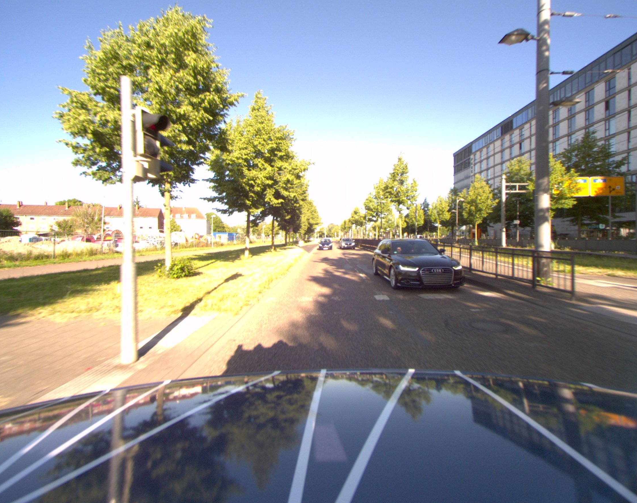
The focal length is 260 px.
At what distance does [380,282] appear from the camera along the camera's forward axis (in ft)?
30.4

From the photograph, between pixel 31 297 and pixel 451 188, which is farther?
pixel 451 188

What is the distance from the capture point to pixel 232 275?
12064 millimetres

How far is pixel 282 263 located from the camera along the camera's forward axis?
54.4 ft

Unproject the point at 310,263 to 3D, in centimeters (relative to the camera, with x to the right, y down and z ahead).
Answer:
(-53, 75, 1700)

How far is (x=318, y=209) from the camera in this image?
7608cm

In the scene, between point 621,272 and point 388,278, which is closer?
point 388,278

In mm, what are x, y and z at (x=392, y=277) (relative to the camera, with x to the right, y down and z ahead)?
(2248, 776, 7881)

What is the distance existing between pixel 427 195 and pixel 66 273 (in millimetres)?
80952

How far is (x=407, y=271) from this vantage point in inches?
303

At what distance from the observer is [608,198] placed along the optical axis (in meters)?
26.8

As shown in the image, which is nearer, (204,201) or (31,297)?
(31,297)

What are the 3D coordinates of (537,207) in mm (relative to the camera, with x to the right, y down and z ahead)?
(5887, -1173, 6796)

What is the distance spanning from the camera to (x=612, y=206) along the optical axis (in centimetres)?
2843

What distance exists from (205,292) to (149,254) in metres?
19.3

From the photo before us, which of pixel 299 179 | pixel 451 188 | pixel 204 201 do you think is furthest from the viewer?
pixel 451 188

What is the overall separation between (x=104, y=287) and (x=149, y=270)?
14.4ft

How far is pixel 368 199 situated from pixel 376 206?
5.04ft

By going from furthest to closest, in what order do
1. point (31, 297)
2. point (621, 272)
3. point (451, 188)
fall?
1. point (451, 188)
2. point (621, 272)
3. point (31, 297)

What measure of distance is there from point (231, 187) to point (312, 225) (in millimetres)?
60398

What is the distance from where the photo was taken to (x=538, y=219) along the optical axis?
681 cm

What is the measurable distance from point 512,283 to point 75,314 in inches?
419

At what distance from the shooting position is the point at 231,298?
6.91 m
